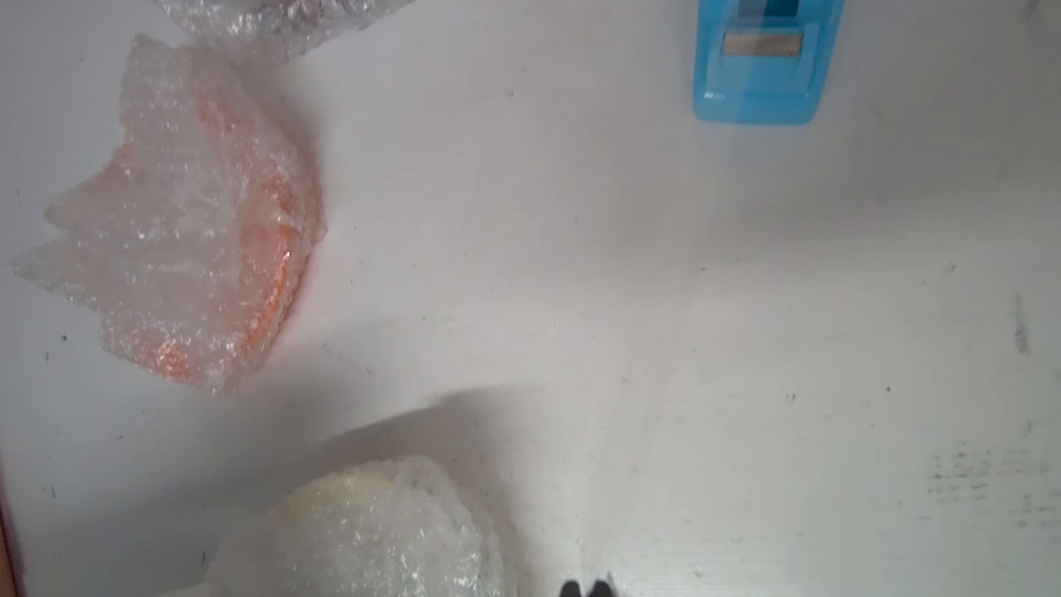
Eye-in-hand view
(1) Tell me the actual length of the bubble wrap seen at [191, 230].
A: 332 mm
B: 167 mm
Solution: B
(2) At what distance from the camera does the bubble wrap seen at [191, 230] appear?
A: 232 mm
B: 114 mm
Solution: A
